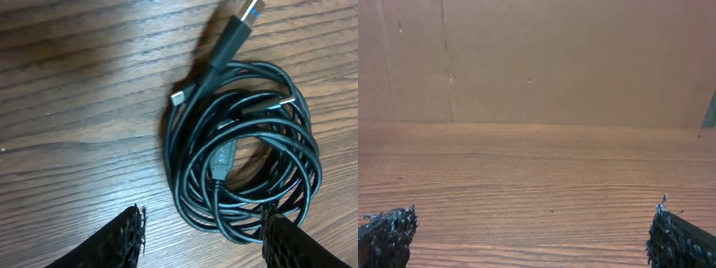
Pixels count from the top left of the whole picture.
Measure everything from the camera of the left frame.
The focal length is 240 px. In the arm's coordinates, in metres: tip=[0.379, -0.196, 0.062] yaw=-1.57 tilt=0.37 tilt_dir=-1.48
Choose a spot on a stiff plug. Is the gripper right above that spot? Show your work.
Stiff plug: at (226, 45)
Going straight down, the gripper lands at: (168, 152)
Offset right in the image ≈ 0.029 m
Offset up in the image ≈ 0.061 m
Image right, in the arm's axes = (cos(yaw), sin(yaw)) = (cos(-1.57), sin(-1.57)) = (0.001, -1.000)
Image up, in the arm's axes = (-sin(yaw), cos(yaw)) = (1.000, 0.001)
Move = offset right · image right + offset up · image up = 0.029 · (0.001, -1.000) + 0.061 · (1.000, 0.001) = (0.061, -0.029) m
Goal = tip + move = (0.379, -0.196) + (0.061, -0.029) = (0.440, -0.225) m
Distance to move = √(0.061² + (-0.029)²) = 0.068 m
Lined up (within 0.02 m)? 0.068 ≥ 0.02, so no
